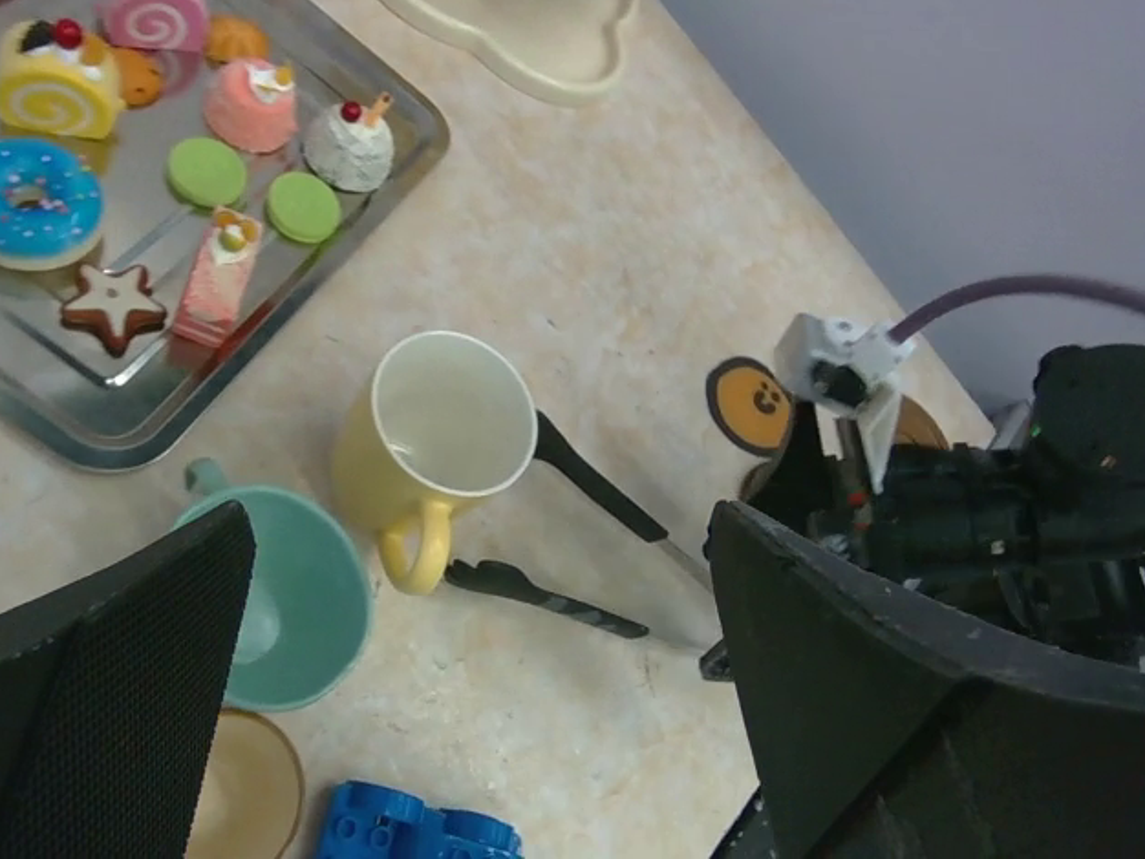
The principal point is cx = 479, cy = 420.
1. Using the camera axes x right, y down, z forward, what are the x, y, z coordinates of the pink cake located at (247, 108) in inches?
(-5.4, -7.2, 18.3)
